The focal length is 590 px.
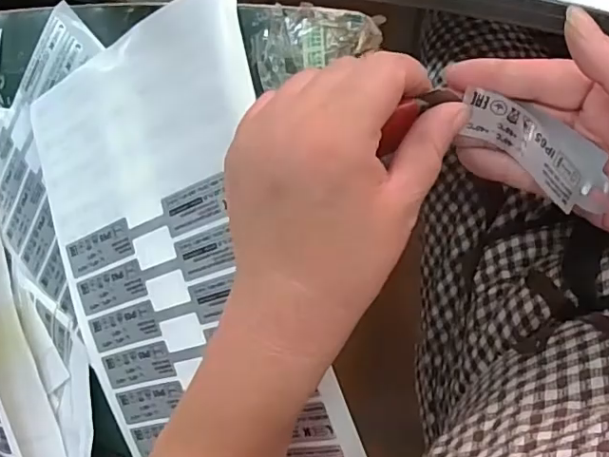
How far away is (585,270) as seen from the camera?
1.062 ft

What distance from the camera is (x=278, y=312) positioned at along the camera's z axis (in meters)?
0.23

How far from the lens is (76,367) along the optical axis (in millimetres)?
432

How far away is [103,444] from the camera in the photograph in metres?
0.43

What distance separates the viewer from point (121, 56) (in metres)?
0.36

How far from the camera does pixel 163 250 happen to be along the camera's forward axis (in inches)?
14.24

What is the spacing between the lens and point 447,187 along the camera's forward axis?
18.21 inches

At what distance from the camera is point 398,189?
0.23m

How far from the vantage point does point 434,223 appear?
18.56 inches
